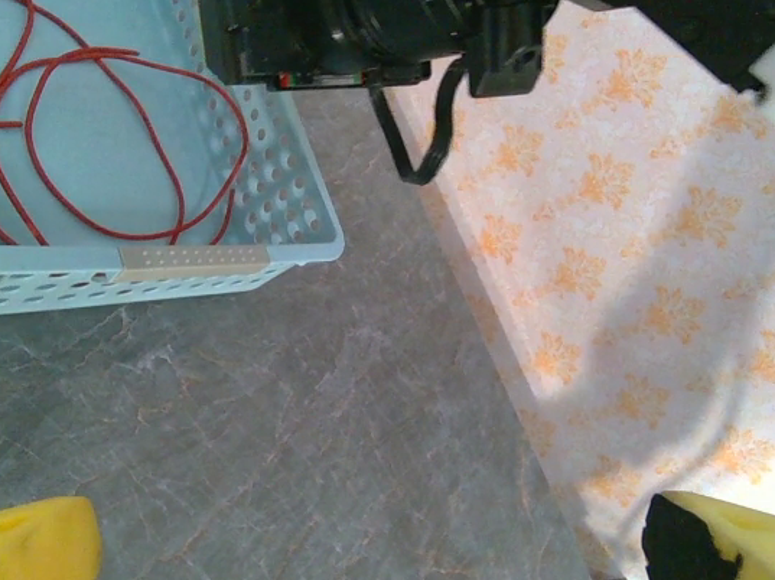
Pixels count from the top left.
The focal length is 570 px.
which way in the cam pic up or down so the jaws face the blue basket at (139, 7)
Answer:
Up
Along the approach axis only, how far from the fingertips to the blue basket?
Answer:
About 39.0 centimeters
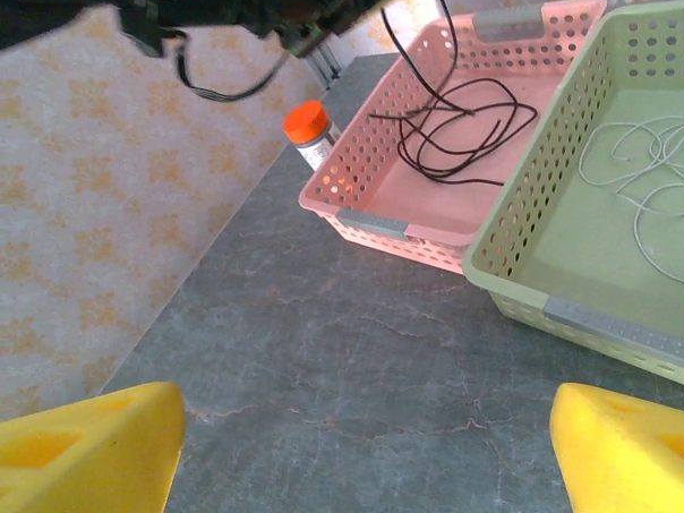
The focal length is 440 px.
Along the approach axis only, how far from the fingertips to the green basket at (557, 258)?
Answer:
About 25.1 centimeters
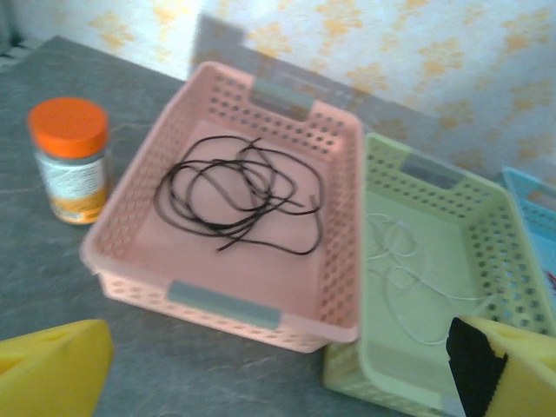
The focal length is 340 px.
Along the approach axis only, how far from the fingertips to the pink basket at (271, 295)?
Answer:
About 19.6 centimeters
